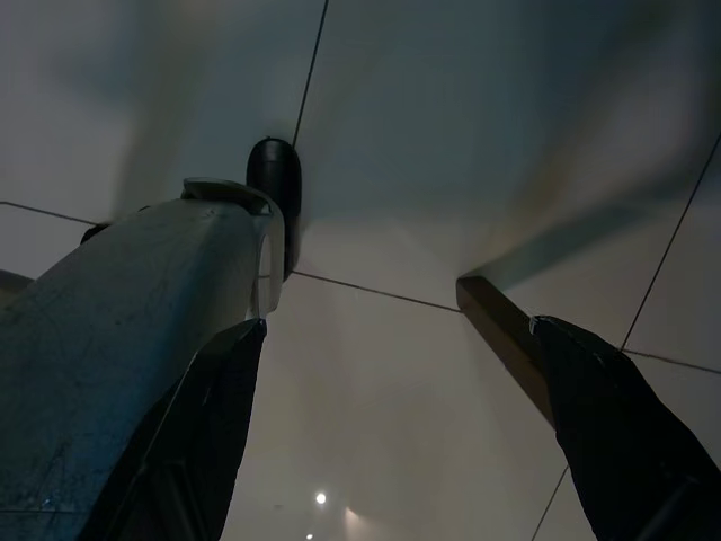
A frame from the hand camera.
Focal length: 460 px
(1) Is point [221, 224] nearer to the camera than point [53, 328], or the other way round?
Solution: point [53, 328]
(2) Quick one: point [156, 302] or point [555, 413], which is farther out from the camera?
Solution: point [156, 302]
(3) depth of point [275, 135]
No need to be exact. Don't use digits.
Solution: fifty-five centimetres
